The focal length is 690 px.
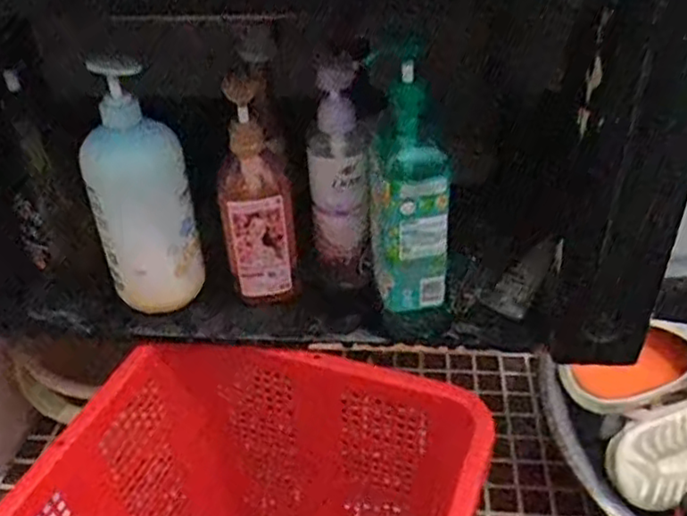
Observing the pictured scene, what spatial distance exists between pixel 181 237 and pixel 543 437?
0.590 metres

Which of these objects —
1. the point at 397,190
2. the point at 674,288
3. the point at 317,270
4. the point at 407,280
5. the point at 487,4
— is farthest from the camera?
the point at 674,288

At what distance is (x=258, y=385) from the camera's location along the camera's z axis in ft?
2.442

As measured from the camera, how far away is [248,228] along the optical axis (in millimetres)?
667

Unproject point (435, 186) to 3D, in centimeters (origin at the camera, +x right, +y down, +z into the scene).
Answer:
(7.7, -6.0, 57.1)

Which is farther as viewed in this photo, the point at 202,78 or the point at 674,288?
the point at 674,288

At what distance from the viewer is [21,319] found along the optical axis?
28.58 inches

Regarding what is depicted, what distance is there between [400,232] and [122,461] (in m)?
0.504

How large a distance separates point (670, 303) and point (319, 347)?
0.742 m

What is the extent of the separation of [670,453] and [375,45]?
0.559 m

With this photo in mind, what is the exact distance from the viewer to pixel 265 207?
652mm

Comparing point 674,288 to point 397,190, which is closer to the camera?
point 397,190

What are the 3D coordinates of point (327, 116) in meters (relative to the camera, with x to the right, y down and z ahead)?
(-0.015, -0.133, 0.643)

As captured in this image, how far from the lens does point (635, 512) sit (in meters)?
0.738

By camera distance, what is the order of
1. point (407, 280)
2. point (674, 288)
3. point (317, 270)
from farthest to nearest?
point (674, 288), point (317, 270), point (407, 280)

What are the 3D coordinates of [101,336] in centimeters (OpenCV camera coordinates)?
(-26.0, 8.4, 73.6)

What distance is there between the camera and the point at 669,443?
0.756 m

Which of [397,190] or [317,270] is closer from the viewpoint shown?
[397,190]

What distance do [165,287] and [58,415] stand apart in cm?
33.9

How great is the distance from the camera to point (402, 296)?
0.649 m

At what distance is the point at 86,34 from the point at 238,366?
1.181 ft

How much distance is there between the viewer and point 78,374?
0.905 meters

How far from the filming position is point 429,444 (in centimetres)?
68.7
